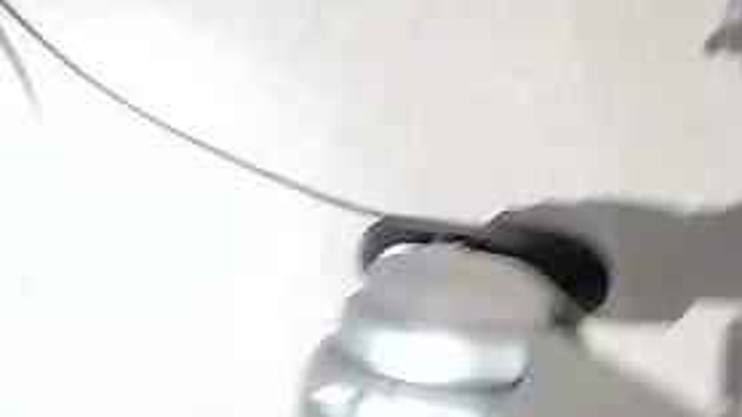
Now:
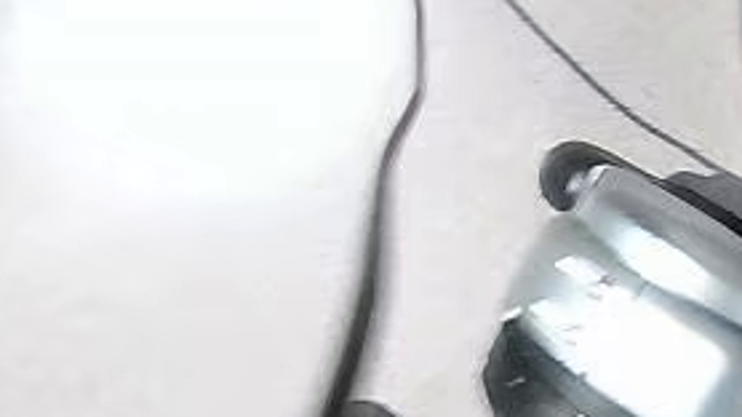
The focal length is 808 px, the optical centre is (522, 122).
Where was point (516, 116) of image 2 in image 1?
[319, 221]
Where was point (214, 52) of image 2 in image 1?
out of view
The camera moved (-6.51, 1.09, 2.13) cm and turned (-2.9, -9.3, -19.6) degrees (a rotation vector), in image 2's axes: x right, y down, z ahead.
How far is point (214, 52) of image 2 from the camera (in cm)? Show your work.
Match in image 1: out of view, so can't triangulate
Depth ≈ 67.2 cm
